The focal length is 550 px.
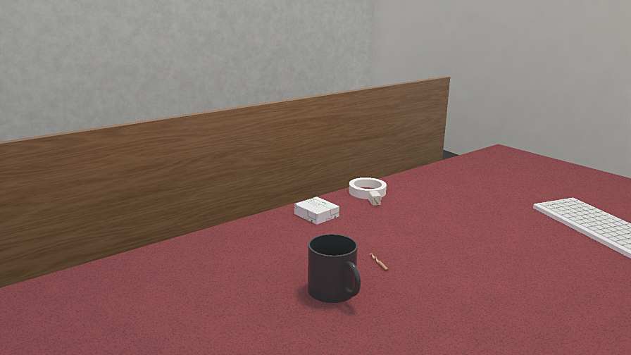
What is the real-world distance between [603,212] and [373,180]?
1.884 ft

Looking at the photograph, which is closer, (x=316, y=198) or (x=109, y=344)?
(x=109, y=344)

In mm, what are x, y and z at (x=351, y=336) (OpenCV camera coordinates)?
(58, 256, 886)

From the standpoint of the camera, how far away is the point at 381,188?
4.766 ft

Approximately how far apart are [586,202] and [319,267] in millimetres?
860

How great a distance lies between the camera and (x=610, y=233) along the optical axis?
122.7 centimetres

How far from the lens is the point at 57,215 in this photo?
1.281 metres

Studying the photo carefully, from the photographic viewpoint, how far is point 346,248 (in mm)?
1025

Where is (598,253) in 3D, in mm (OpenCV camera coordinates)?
(604, 161, 1173)

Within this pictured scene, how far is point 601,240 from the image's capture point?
121.4 cm

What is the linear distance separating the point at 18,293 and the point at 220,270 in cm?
35.9

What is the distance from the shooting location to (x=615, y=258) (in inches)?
45.39

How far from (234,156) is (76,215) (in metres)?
0.445

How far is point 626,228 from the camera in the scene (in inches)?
49.32

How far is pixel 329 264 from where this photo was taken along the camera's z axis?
95.2 centimetres

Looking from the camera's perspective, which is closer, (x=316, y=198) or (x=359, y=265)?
(x=359, y=265)
